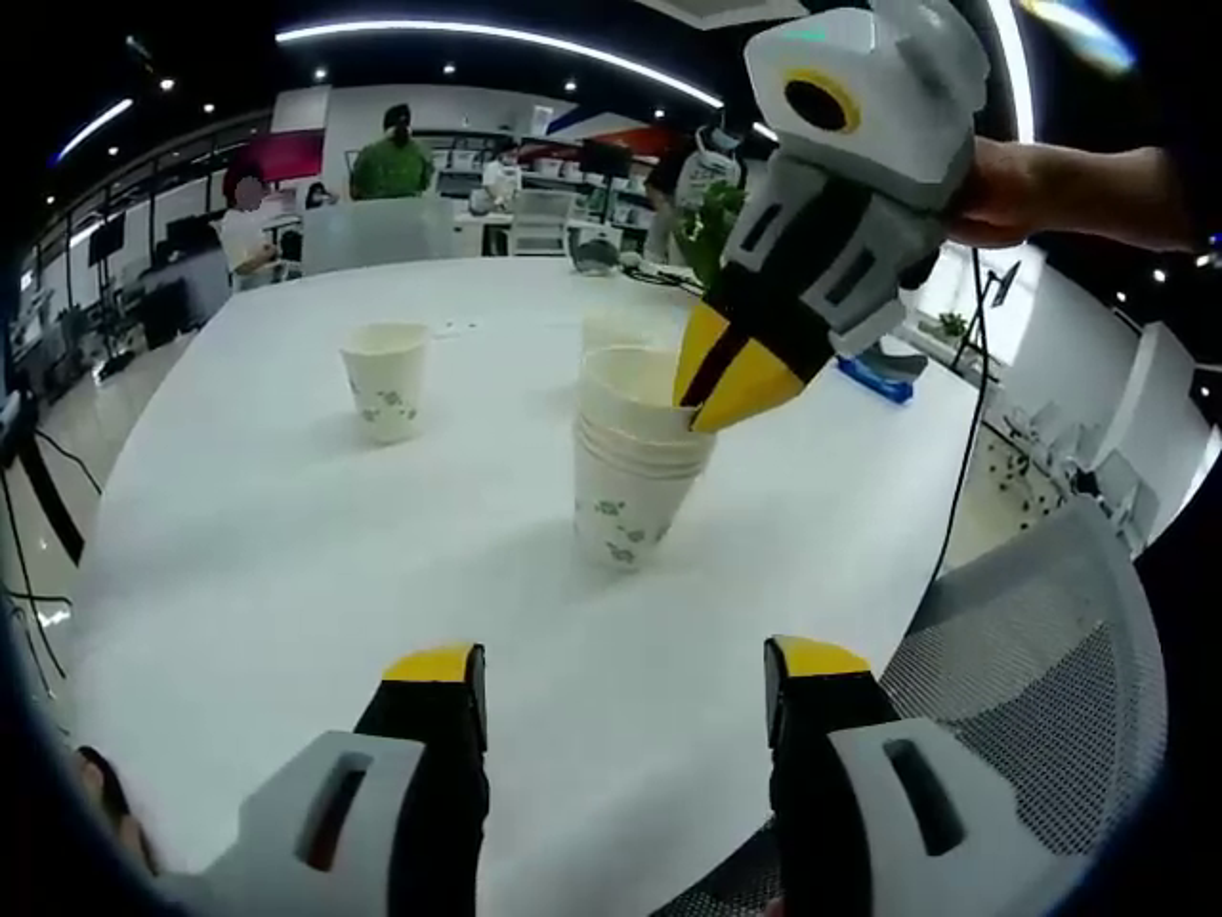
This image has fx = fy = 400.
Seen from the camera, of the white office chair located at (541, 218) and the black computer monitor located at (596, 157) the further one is the black computer monitor.
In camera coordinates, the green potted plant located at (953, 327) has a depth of 287.4 cm.
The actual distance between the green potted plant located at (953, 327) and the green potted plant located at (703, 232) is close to 392.7 cm.
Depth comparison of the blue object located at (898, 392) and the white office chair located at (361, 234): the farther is the white office chair.
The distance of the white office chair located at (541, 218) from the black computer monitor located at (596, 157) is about 146.5 cm.
